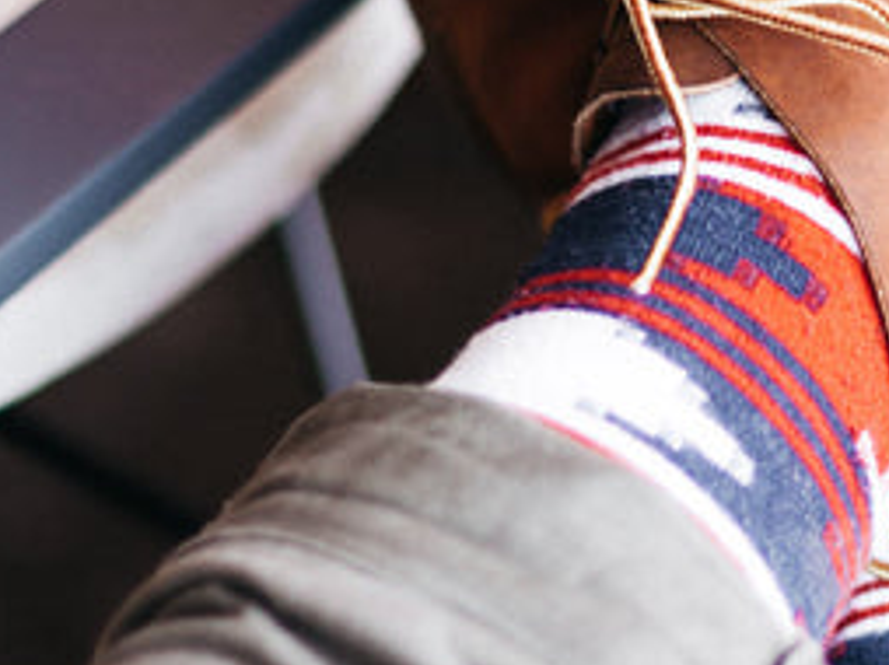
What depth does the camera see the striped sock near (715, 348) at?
64.8 centimeters, roughly.
